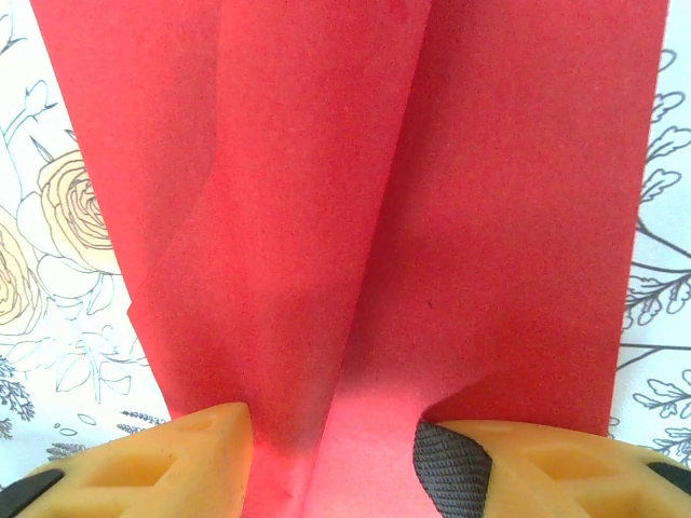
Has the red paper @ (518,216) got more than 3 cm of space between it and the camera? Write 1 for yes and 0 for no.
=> 1
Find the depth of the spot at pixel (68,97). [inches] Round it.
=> 3 in.
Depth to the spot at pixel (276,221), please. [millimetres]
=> 66 mm.
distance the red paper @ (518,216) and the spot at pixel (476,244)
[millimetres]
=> 7 mm.
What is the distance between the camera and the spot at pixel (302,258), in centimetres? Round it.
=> 7 cm.
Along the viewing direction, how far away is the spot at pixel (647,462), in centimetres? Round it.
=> 6 cm.
